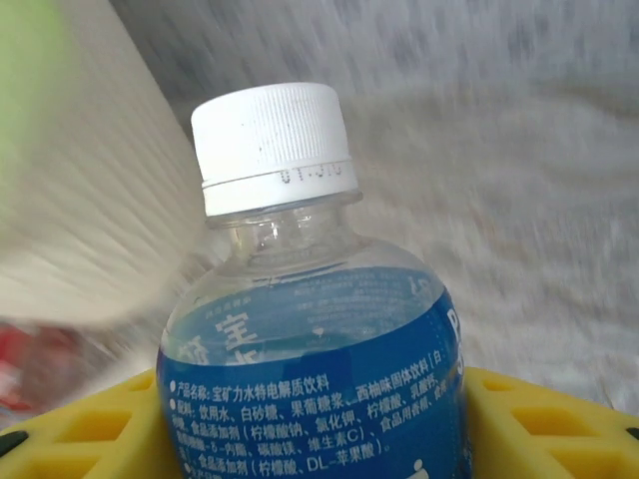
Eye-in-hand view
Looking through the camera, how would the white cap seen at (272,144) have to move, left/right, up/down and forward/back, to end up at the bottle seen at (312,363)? 8 mm right / 37 mm down / 17 mm back
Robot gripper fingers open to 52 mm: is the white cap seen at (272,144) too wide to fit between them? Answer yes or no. no
